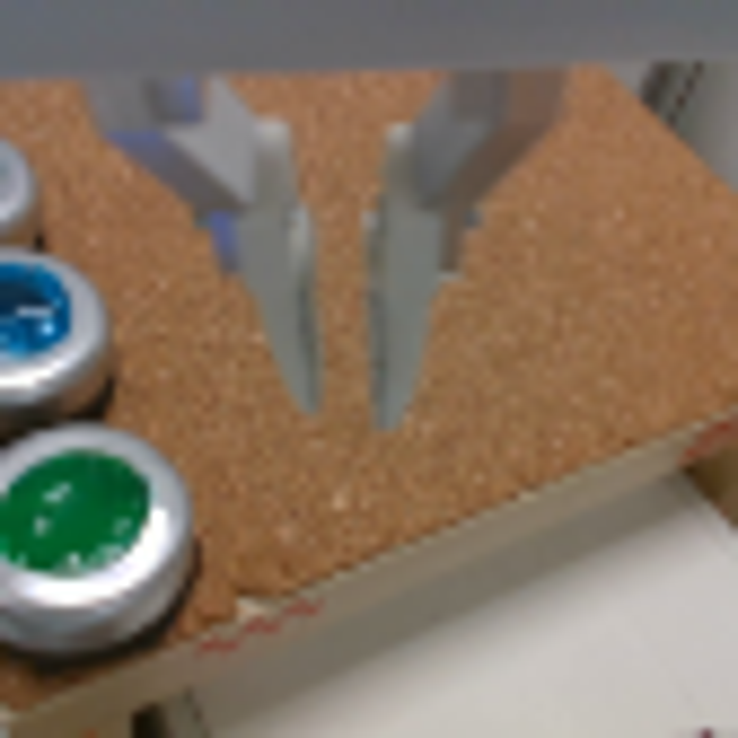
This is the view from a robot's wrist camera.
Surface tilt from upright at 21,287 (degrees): 73
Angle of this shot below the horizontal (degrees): 50
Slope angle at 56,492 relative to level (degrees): 2
